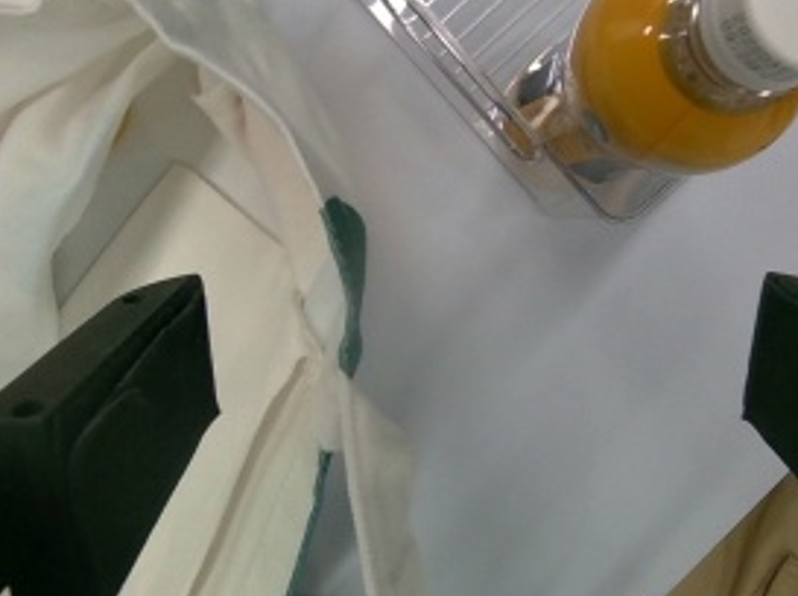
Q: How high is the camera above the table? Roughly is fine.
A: It's 28 cm up.
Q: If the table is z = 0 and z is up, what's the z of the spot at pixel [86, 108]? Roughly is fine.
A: It's 6 cm up.
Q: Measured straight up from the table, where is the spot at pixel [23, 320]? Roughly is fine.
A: Its height is 5 cm.
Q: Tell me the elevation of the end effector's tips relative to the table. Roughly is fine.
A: The tips are 17 cm up.
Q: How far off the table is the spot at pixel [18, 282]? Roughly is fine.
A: Its height is 6 cm.
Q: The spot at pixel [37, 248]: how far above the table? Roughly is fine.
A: Its height is 7 cm.
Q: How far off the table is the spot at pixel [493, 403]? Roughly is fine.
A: It's 0 cm up.
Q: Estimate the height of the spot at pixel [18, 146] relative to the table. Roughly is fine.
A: Its height is 6 cm.
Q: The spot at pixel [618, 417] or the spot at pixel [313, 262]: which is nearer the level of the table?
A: It's the spot at pixel [618, 417].
